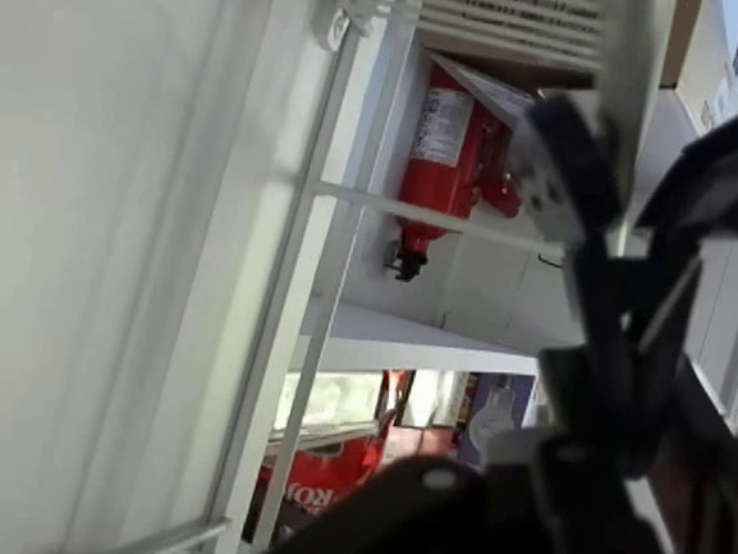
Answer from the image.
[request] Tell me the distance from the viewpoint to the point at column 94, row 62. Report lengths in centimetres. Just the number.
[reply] 22.3
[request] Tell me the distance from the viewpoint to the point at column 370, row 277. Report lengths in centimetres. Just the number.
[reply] 122.2
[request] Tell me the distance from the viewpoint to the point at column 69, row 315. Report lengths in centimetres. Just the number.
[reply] 24.2
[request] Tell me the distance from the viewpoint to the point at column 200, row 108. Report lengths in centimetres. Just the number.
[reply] 27.1
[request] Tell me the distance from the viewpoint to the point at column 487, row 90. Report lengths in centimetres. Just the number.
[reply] 98.9
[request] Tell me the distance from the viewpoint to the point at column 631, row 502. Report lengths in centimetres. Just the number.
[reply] 10.8
